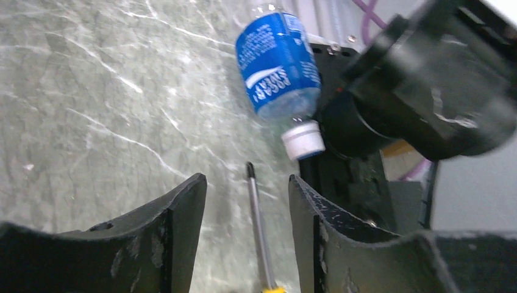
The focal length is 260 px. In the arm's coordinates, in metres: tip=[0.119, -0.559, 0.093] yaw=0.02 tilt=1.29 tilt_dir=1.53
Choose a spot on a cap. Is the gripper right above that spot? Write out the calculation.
Cap: at (302, 138)
Spot straight below the gripper: (230, 203)
Gap right in the picture ≈ 0.049 m
Gap up in the picture ≈ 0.045 m
Picture right, in the arm's axes = (cos(yaw), sin(yaw)) = (cos(0.02), sin(0.02)) = (1.000, 0.020)
Picture up, in the arm's axes = (-sin(yaw), cos(yaw)) = (-0.020, 1.000)
Move = gap right × picture right + gap up × picture up = 0.049 × (1.000, 0.020) + 0.045 × (-0.020, 1.000) = (0.048, 0.046) m
Goal = tip + move = (0.119, -0.559) + (0.048, 0.046) = (0.167, -0.513) m
Distance to move = √(0.048² + 0.046²) = 0.066 m
Lined up (within 0.02 m)? 0.066 ≥ 0.02, so no
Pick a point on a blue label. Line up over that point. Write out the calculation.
Blue label: at (275, 56)
Spot straight below the gripper: (230, 203)
Gap right in the picture ≈ 0.022 m
Gap up in the picture ≈ 0.103 m
Picture right, in the arm's axes = (cos(yaw), sin(yaw)) = (cos(0.02), sin(0.02)) = (1.000, 0.020)
Picture up, in the arm's axes = (-sin(yaw), cos(yaw)) = (-0.020, 1.000)
Move = gap right × picture right + gap up × picture up = 0.022 × (1.000, 0.020) + 0.103 × (-0.020, 1.000) = (0.020, 0.103) m
Goal = tip + move = (0.119, -0.559) + (0.020, 0.103) = (0.139, -0.456) m
Distance to move = √(0.020² + 0.103²) = 0.105 m
Lined up already (within 0.02 m)? 0.105 ≥ 0.02, so no
